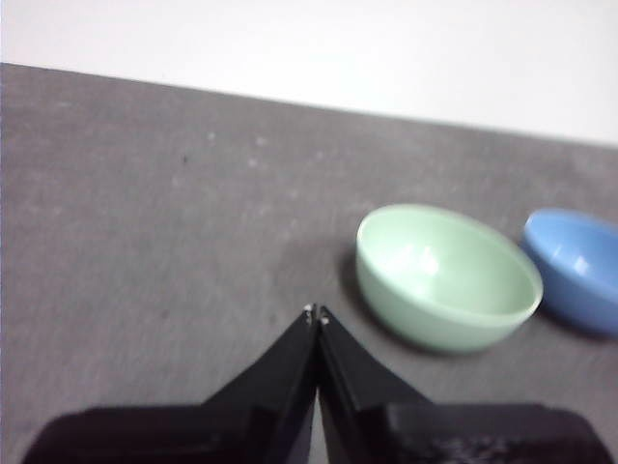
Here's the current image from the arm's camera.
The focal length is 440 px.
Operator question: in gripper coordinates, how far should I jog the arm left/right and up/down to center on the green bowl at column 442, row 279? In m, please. right: 0.108 m, then down: 0.097 m
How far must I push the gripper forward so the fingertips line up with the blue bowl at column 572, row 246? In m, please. approx. 0.294 m
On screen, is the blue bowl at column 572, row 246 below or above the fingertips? above
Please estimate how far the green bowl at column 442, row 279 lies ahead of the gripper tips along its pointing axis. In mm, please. approx. 221 mm
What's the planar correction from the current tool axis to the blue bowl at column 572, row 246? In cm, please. right: 25.6 cm, then down: 9.5 cm
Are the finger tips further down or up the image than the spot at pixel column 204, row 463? up
